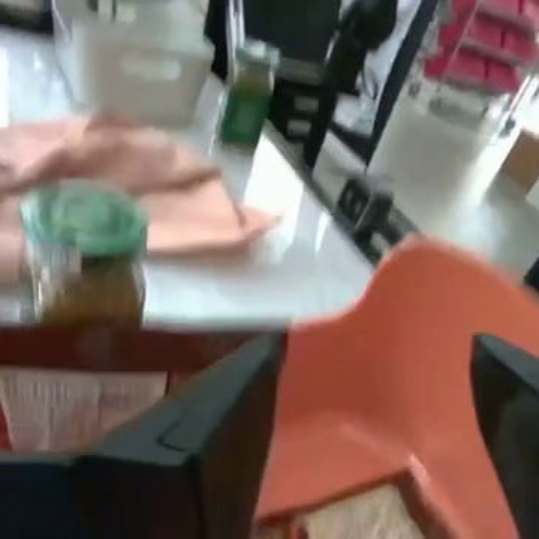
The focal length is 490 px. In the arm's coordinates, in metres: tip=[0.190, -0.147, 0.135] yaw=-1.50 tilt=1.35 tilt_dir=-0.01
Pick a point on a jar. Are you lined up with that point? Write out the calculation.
Jar: pixel (83, 219)
Spot straight below the gripper: below the picture
Error right in the picture: about -0.099 m
Error up in the picture: about 0.088 m
Picture right, in the arm's axes = (cos(yaw), sin(yaw)) = (cos(-1.50), sin(-1.50)) = (0.071, -0.997)
Picture up, in the arm's axes = (-sin(yaw), cos(yaw)) = (0.997, 0.071)
Move = error right * picture right + error up * picture up = -0.099 * (0.071, -0.997) + 0.088 * (0.997, 0.071) = (0.081, 0.105) m
Goal = tip + move = (0.190, -0.147) + (0.081, 0.105) = (0.271, -0.042) m
Length of the move = sqrt(0.081^2 + 0.105^2) = 0.133 m
Lined up (within 0.02 m)? 0.133 >= 0.02, so no
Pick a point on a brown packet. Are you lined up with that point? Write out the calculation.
Brown packet: pixel (77, 376)
Spot straight below the gripper: below the picture
Error right in the picture: about -0.069 m
Error up in the picture: about 0.013 m
Picture right, in the arm's axes = (cos(yaw), sin(yaw)) = (cos(-1.50), sin(-1.50)) = (0.071, -0.997)
Picture up, in the arm's axes = (-sin(yaw), cos(yaw)) = (0.997, 0.071)
Move = error right * picture right + error up * picture up = -0.069 * (0.071, -0.997) + 0.013 * (0.997, 0.071) = (0.008, 0.070) m
Goal = tip + move = (0.190, -0.147) + (0.008, 0.070) = (0.198, -0.077) m
Length of the move = sqrt(0.008^2 + 0.070^2) = 0.070 m
Lined up (within 0.02 m)? 0.070 >= 0.02, so no
